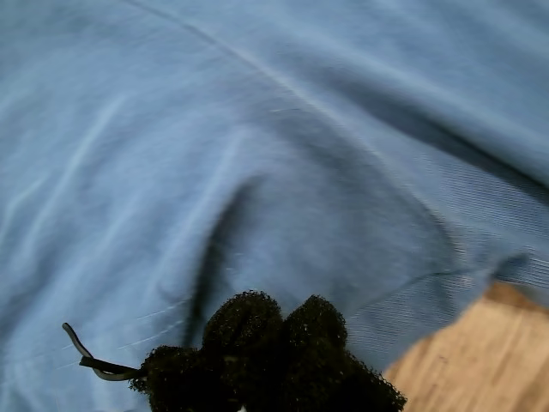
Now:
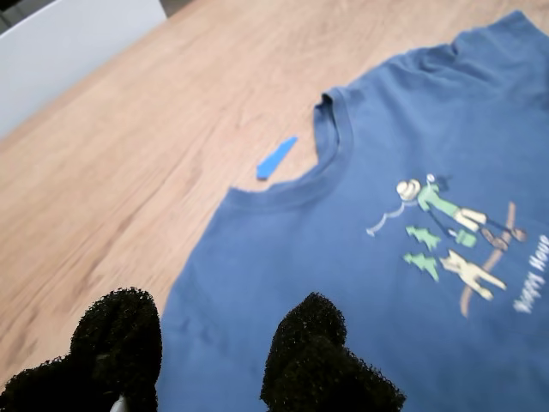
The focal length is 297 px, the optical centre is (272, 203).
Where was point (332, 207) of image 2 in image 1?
out of view
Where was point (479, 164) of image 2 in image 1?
out of view
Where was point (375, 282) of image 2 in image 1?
out of view
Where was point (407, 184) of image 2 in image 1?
out of view
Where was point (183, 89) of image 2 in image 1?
out of view
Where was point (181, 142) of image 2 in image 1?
out of view
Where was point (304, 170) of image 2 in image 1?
out of view
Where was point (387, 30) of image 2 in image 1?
out of view
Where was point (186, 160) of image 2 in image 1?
out of view
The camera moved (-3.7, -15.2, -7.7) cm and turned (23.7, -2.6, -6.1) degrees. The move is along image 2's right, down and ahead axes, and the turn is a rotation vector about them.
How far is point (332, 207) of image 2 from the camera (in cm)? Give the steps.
Same point in image 1: out of view, so can't triangulate
Depth ≈ 27.6 cm
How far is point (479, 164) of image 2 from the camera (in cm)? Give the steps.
Same point in image 1: out of view, so can't triangulate
Depth ≈ 27.2 cm
